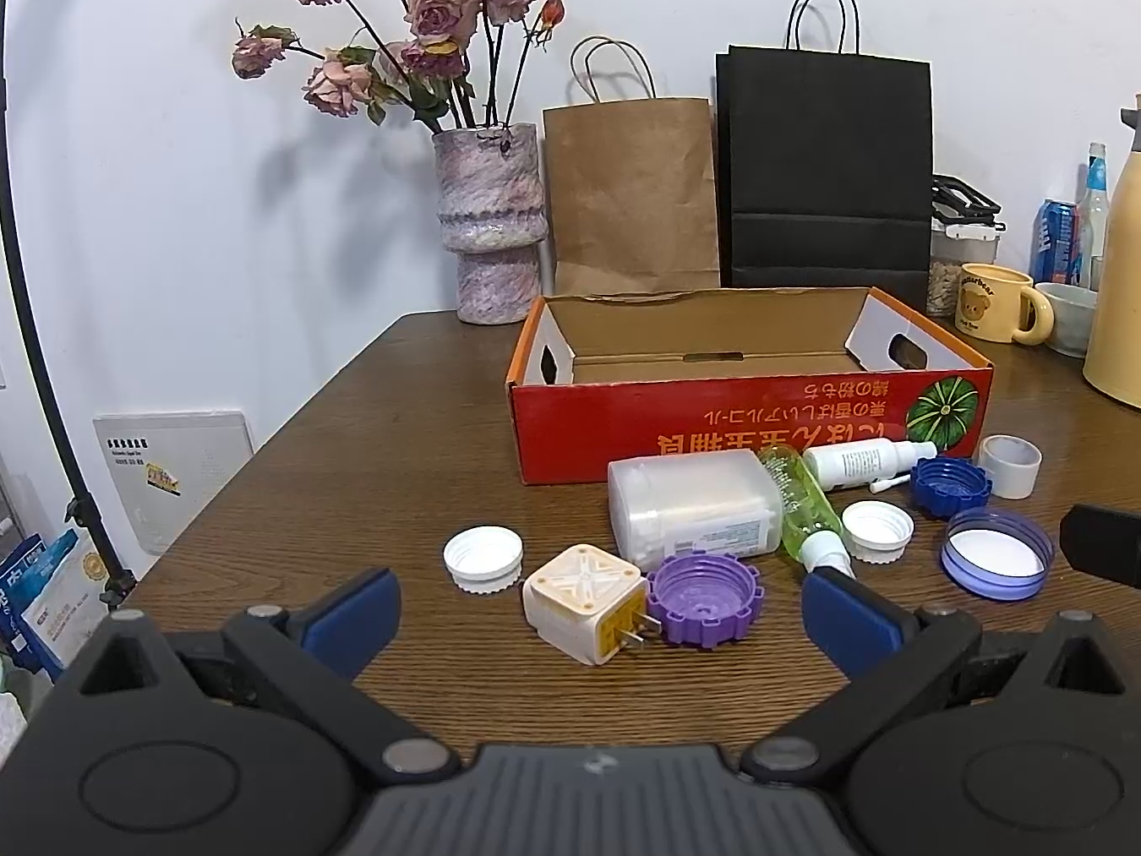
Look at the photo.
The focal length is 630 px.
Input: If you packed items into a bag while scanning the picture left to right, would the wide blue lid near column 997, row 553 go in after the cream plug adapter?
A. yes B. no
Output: A. yes
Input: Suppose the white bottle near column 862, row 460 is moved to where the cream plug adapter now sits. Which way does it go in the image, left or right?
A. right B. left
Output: B. left
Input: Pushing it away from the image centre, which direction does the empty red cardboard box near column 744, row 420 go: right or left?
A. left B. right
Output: B. right
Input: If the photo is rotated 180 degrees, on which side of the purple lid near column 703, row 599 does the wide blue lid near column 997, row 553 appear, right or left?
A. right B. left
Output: B. left
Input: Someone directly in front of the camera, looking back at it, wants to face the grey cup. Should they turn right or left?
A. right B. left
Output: B. left
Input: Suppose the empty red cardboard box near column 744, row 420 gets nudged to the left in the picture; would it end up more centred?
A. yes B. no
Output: A. yes
